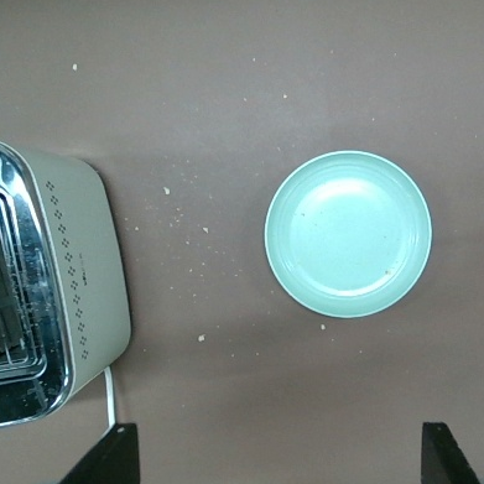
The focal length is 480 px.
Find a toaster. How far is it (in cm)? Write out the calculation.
Pixel: (17, 218)
Edges: (21, 149), (21, 421)
Size in the image = 421 - 149 = 272 px
Physical size ≈ 23.5 cm
Distance = focal length × physical size / size in the image = 480 × 23.5 / 272 = 41.5 cm
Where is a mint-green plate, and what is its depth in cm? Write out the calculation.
Pixel: (348, 228)
Edges: (265, 234), (431, 234)
Size in the image = 431 - 265 = 166 px
Physical size ≈ 20.0 cm
Distance = focal length × physical size / size in the image = 480 × 20.0 / 166 = 57.8 cm
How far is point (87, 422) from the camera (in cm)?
59.9
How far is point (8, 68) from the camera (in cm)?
55.8
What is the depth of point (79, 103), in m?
0.566
